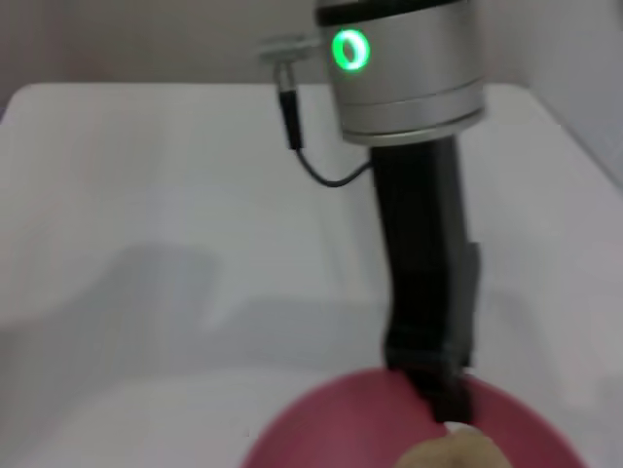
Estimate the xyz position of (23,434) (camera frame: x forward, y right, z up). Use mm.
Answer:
(330, -163, -110)

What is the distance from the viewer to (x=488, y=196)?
52.6 centimetres

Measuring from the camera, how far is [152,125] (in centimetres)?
57.1

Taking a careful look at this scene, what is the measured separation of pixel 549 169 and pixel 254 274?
0.31 m

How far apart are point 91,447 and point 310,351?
13.8cm

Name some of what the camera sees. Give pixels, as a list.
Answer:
- pastry [455,453]
- bowl [331,442]

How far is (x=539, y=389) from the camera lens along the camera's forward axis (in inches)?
14.74

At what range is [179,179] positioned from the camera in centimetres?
51.1

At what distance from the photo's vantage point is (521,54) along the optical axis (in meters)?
0.69

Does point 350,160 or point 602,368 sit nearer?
point 602,368

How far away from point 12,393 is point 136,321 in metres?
0.08

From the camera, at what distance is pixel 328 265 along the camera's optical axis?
444mm

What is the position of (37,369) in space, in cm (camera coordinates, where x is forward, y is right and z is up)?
(36.2, -17.1, -8.1)

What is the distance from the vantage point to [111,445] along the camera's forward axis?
328 mm

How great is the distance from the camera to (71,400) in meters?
0.35

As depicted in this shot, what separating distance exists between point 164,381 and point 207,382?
1.03 inches

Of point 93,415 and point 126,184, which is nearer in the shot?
point 93,415
